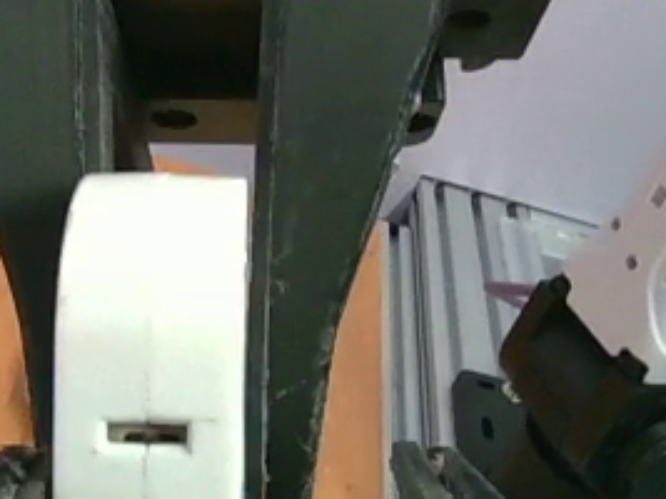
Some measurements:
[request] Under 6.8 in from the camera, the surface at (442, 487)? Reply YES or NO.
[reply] YES
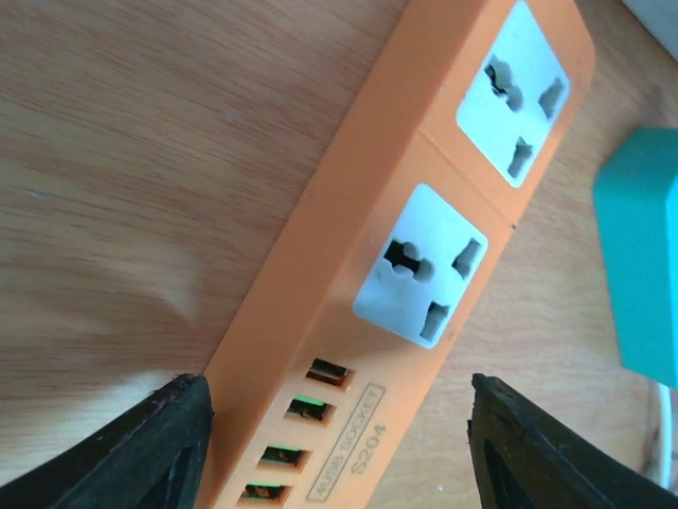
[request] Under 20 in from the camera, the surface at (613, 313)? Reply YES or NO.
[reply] YES
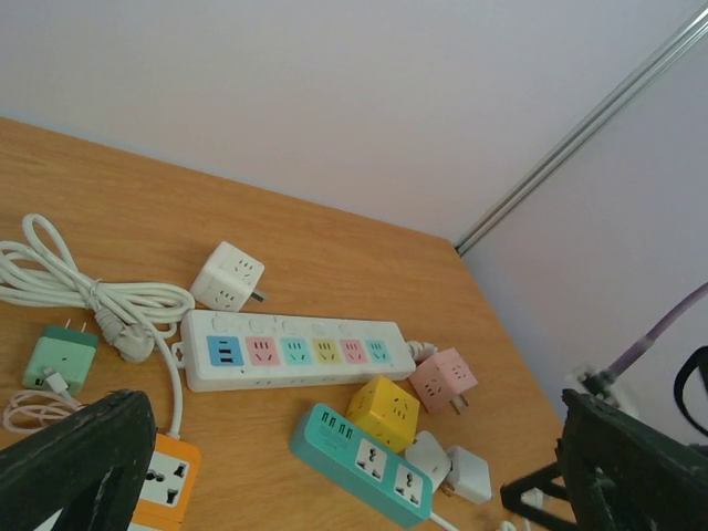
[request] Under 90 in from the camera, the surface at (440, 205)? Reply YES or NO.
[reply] YES
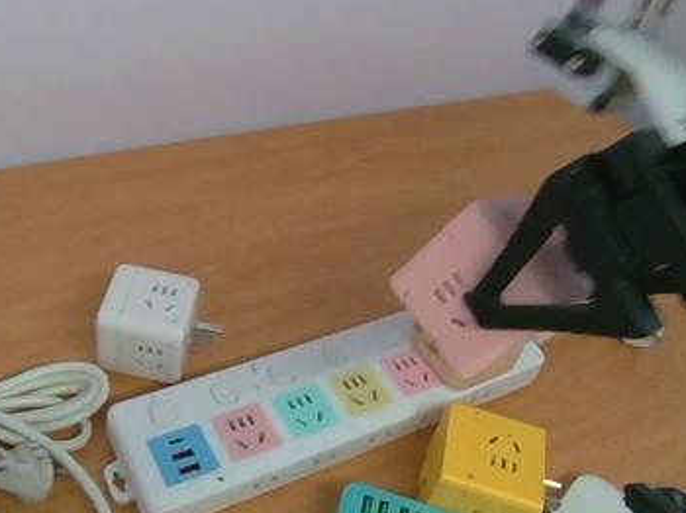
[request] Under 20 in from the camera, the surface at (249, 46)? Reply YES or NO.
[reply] NO
